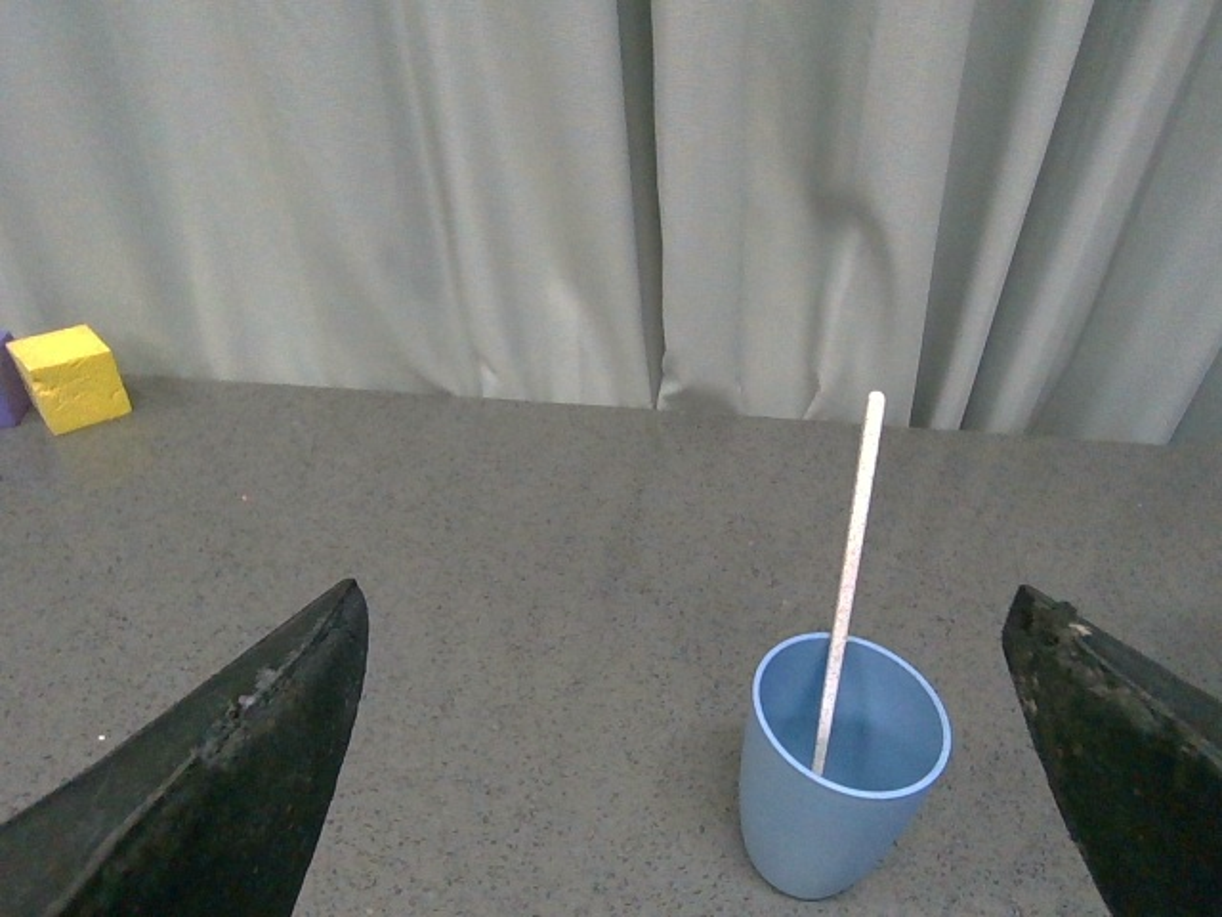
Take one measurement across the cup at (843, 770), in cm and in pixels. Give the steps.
Real size ≈ 7.6 cm
Opposite edges: (741, 753), (933, 785)
Size in pixels = sqrt((933 - 741)^2 + (785 - 753)^2) = 195 px
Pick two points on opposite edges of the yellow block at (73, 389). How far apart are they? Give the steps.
Real size ≈ 8.5 cm
Opposite edges: (53, 331), (87, 426)
Size in pixels = sqrt((87 - 53)^2 + (426 - 331)^2) = 101 px
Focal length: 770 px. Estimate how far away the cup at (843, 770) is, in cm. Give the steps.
Distance = focal length * real size / size in pixels = 770 * 7.6 / 195 = 30.0 cm
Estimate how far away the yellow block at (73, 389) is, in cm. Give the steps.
Distance = focal length * real size / size in pixels = 770 * 8.5 / 101 = 64.8 cm
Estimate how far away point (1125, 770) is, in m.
0.077
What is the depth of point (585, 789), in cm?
37.5
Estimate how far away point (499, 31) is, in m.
0.535
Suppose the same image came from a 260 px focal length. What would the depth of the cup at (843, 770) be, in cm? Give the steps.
Distance = focal length * real size / size in pixels = 260 * 7.6 / 195 = 10.1 cm
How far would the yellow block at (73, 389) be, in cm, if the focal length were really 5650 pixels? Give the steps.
Distance = focal length * real size / size in pixels = 5650 * 8.5 / 101 = 475.5 cm
